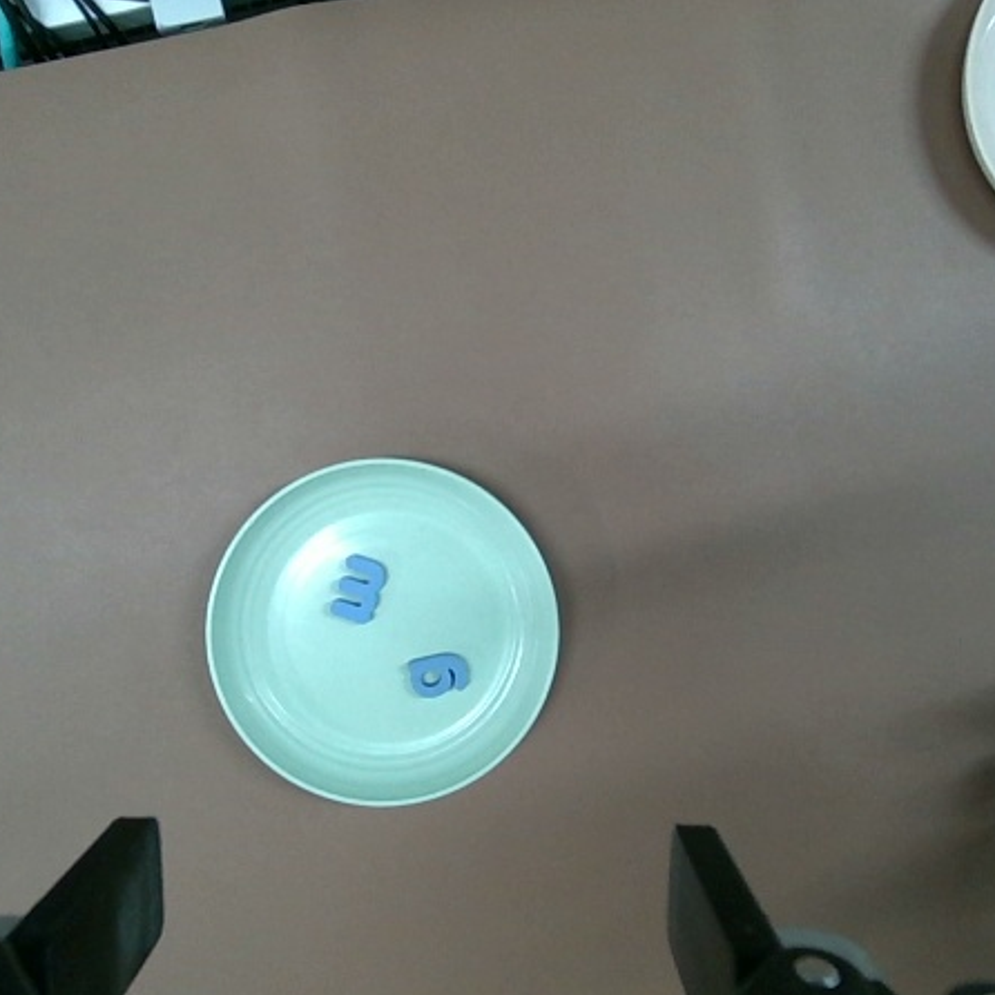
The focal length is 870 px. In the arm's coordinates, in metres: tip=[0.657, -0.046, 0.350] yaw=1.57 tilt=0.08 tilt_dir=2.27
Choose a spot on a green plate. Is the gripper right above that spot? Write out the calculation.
Green plate: pixel (384, 619)
Going straight down, the gripper lands at: (418, 626)
Gap right in the picture ~ -0.020 m
Gap up in the picture ~ 0.005 m
Picture right, in the arm's axes = (cos(yaw), sin(yaw)) = (cos(1.57), sin(1.57)) = (0.001, 1.000)
Picture up, in the arm's axes = (-sin(yaw), cos(yaw)) = (-1.000, 0.001)
Move = gap right * picture right + gap up * picture up = -0.020 * (0.001, 1.000) + 0.005 * (-1.000, 0.001) = (-0.005, -0.020) m
New position = tip + move = (0.657, -0.046) + (-0.005, -0.020) = (0.652, -0.066) m
Length of the move = sqrt((-0.005)**2 + (-0.020)**2) = 0.021 m
Lined up (within 0.02 m)? 0.021 >= 0.02, so no
